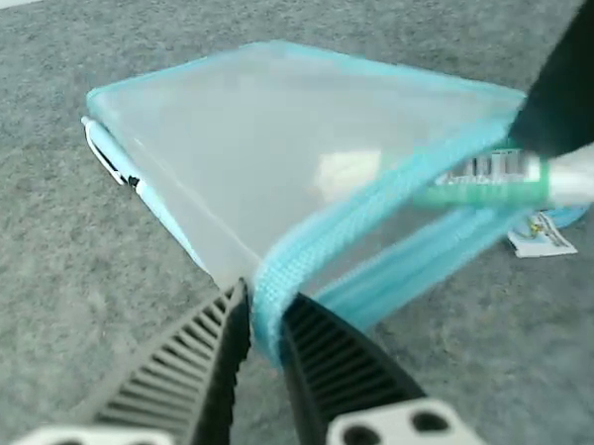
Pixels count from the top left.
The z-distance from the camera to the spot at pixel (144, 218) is 8.5 inches.
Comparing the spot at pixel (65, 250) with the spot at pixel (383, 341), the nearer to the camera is the spot at pixel (383, 341).
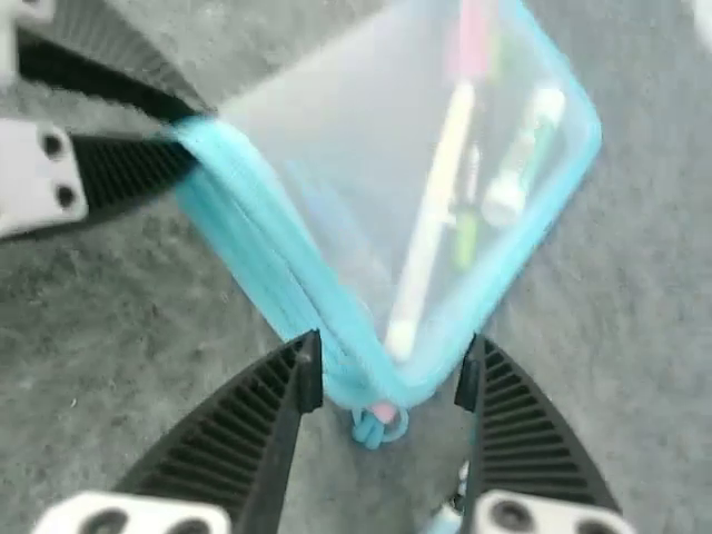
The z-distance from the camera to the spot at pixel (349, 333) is 6.4 inches.
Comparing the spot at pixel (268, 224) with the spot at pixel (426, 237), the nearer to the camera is the spot at pixel (268, 224).
